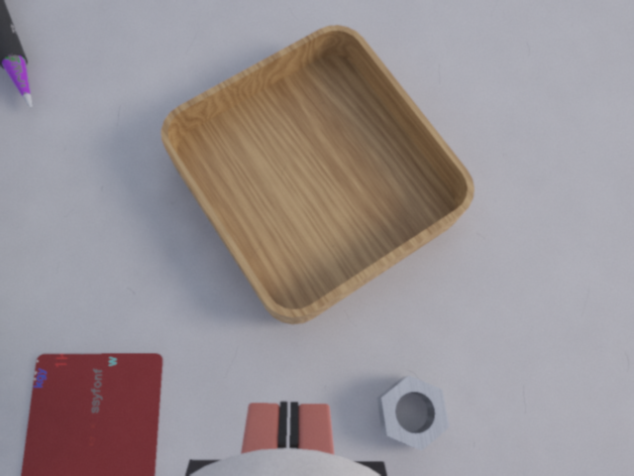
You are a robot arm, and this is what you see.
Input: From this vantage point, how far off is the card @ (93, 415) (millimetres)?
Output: About 233mm.
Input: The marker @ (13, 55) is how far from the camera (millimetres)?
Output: About 268mm.
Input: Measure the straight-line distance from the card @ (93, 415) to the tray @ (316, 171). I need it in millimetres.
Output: About 145mm.
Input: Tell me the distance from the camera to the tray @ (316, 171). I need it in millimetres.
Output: About 266mm.
